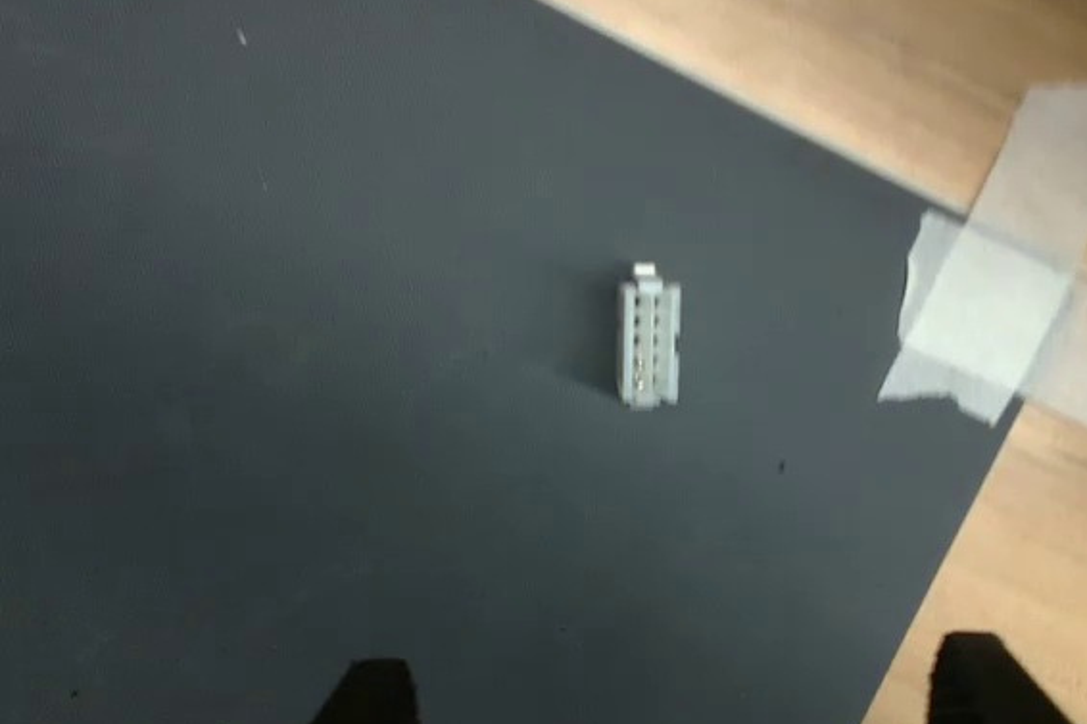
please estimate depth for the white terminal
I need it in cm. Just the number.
24.9

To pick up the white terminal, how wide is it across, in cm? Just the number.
1.3

